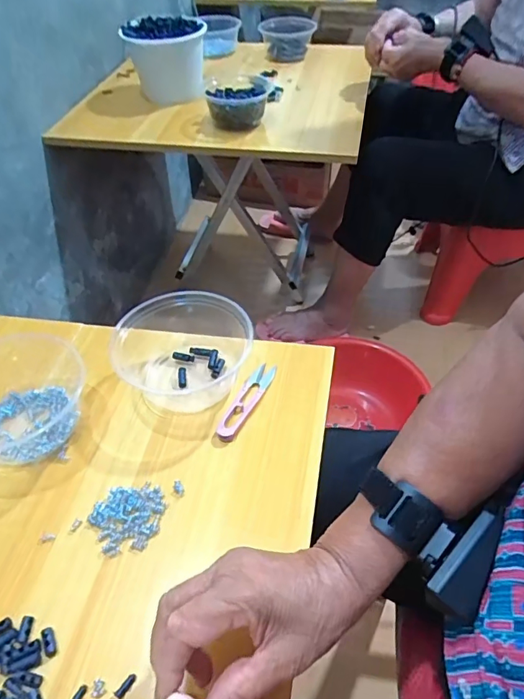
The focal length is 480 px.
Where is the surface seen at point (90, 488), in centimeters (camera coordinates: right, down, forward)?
(-15.4, 12.7, 42.2)

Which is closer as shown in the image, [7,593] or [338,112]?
[7,593]

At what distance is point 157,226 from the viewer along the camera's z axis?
1452 millimetres

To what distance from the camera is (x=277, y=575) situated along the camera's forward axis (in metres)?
0.27

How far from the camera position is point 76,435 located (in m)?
0.46

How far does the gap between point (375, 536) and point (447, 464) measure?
6.5 cm

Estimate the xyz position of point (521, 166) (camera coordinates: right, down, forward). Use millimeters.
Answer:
(499, -345, 933)

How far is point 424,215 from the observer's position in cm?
103.0

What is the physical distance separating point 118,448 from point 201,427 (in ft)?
0.27

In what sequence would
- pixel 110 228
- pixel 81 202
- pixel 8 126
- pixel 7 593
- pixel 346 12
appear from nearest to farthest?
pixel 7 593 → pixel 8 126 → pixel 81 202 → pixel 110 228 → pixel 346 12

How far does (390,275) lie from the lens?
54.47 inches

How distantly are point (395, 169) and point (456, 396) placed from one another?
31.26 inches

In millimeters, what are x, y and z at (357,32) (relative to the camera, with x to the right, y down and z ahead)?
(412, -1336, 2166)

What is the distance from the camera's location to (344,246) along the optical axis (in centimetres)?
105.7

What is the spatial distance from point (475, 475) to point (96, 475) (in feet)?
1.06

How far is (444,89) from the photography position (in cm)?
108.7

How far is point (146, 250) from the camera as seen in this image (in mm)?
1375

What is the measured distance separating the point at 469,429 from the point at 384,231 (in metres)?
0.81

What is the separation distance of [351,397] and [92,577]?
0.81 m

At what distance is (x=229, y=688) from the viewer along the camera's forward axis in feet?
0.83

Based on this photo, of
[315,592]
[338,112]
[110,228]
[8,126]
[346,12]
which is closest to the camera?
[315,592]

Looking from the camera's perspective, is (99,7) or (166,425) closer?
(166,425)

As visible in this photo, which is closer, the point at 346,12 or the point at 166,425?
the point at 166,425
